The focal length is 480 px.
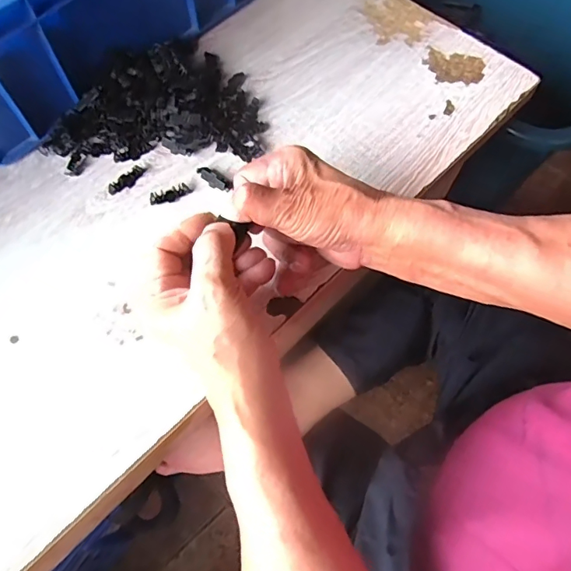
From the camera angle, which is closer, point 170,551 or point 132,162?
point 132,162

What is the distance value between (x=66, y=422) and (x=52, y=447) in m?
0.02

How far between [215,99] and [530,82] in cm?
30.3

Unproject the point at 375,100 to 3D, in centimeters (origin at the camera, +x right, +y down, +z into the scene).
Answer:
(8.6, -17.7, 46.3)

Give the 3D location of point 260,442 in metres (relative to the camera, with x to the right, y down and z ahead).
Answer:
(-0.015, 0.093, 0.286)

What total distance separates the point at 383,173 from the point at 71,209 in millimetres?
277

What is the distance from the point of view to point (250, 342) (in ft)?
0.95

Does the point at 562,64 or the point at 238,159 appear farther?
the point at 562,64

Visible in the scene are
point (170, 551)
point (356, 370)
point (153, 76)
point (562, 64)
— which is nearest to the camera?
point (153, 76)

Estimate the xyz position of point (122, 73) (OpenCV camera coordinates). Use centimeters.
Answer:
(-14.6, -19.0, 43.3)

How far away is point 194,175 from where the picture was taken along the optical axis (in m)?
0.43

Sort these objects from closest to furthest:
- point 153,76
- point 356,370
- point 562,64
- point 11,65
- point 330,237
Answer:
point 330,237 < point 11,65 < point 153,76 < point 356,370 < point 562,64

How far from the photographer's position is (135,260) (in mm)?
400

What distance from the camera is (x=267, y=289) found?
0.38m

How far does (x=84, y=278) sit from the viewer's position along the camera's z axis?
1.291ft

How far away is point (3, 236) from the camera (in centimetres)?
40.8

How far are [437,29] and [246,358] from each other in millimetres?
413

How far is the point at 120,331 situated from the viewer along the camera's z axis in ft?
1.23

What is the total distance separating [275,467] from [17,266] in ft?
0.89

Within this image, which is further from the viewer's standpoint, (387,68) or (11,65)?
(387,68)

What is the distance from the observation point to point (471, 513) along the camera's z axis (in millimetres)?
316

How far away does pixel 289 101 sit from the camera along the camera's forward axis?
0.47 meters

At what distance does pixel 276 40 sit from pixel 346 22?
0.08 metres
